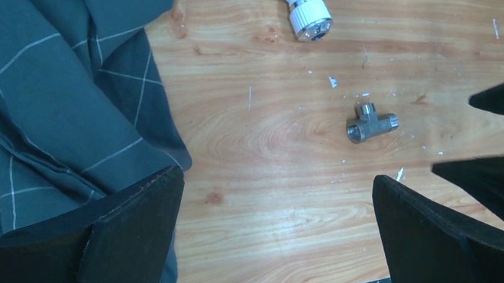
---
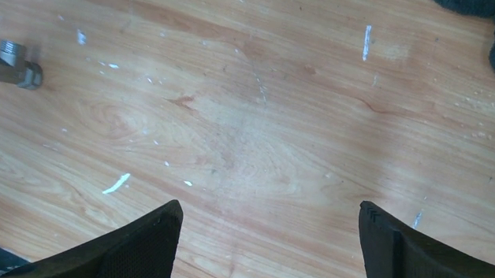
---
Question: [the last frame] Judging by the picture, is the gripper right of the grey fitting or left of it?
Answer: right

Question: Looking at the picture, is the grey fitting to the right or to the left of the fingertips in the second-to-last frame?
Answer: right

